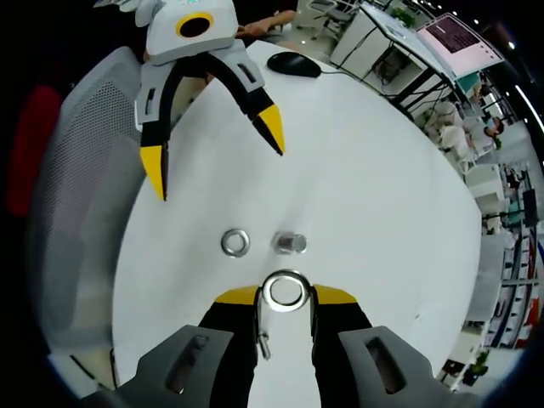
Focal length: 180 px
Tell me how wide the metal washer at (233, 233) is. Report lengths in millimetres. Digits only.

36

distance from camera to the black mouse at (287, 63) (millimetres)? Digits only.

261

